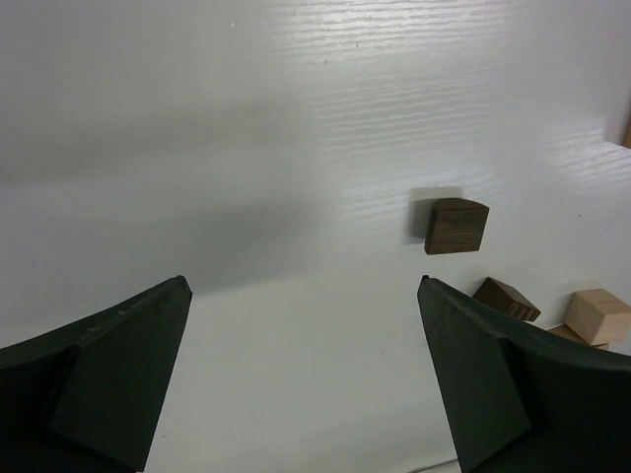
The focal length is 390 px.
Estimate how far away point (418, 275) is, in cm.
25.9
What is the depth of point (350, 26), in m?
0.18
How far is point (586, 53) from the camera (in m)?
0.21
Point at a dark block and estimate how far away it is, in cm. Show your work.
Position in the image: (456, 226)
Opposite edges: (451, 252), (462, 199)
Size in pixels = √((462 − 451)² + (252 − 199)²) = 54 px
Actual size ≈ 3.2 cm
Depth = focal length × actual size / size in pixels = 390 × 3.2 / 54 = 23.1 cm
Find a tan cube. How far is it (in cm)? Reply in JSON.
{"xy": [596, 314], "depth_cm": 28.4}
